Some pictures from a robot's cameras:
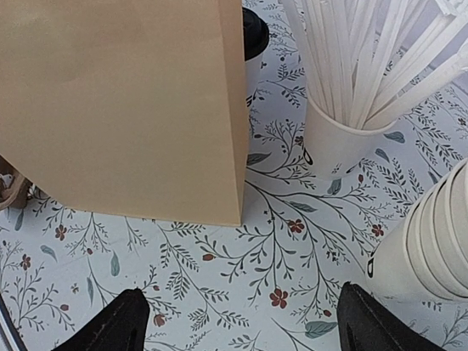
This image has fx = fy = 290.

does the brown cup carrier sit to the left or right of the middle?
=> left
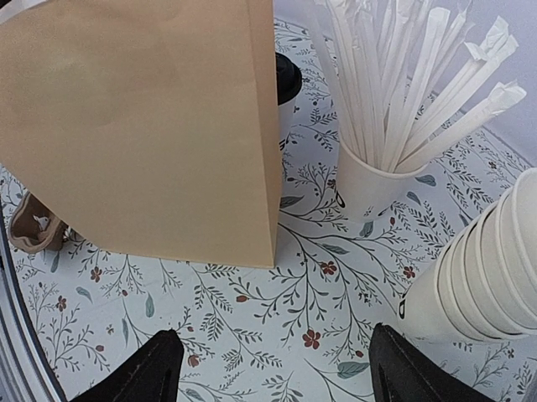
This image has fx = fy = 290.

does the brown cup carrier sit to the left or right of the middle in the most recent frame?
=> left
